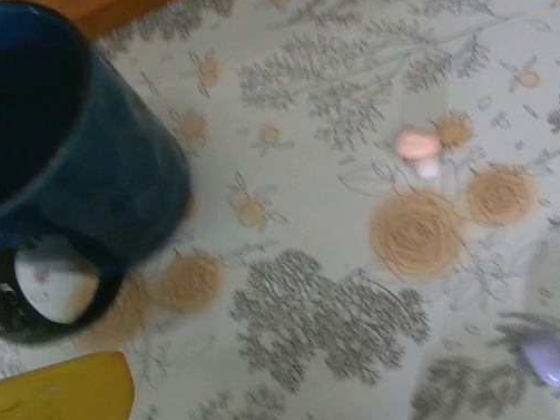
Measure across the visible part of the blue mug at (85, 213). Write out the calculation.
Physical size ~ 9.9 cm
Edges: (85, 38), (85, 328)
Size in the image = 328 - 38 = 290 px
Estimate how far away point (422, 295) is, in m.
0.186
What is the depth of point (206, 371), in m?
0.187
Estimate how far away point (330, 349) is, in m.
0.184
